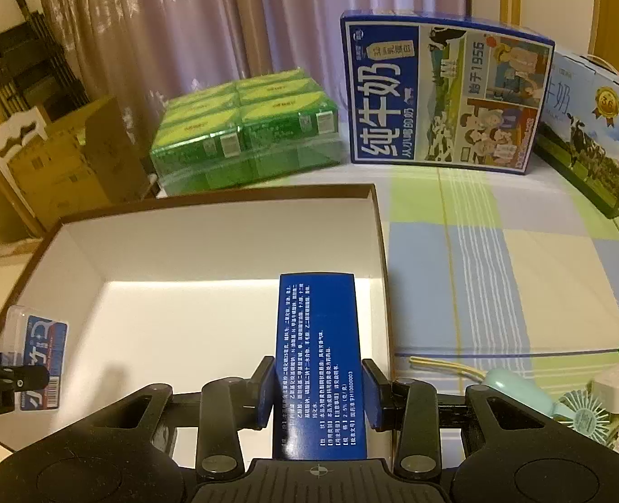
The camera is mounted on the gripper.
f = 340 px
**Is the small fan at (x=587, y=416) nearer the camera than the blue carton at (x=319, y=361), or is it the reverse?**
The blue carton

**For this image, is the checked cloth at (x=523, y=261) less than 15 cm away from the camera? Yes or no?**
No

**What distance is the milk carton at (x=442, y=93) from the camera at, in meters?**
About 0.391 m

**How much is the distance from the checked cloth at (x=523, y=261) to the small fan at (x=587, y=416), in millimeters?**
About 199 mm

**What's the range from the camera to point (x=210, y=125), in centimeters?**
About 44.1 cm

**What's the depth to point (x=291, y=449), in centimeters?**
About 10.2 cm

